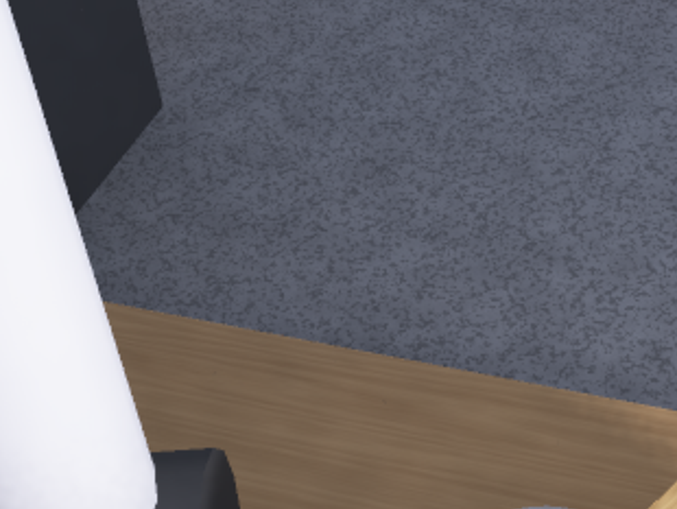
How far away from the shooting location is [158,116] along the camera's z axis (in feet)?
7.129

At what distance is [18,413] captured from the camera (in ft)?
1.387

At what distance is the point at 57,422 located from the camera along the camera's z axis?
0.433m

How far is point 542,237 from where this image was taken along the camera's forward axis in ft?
6.103
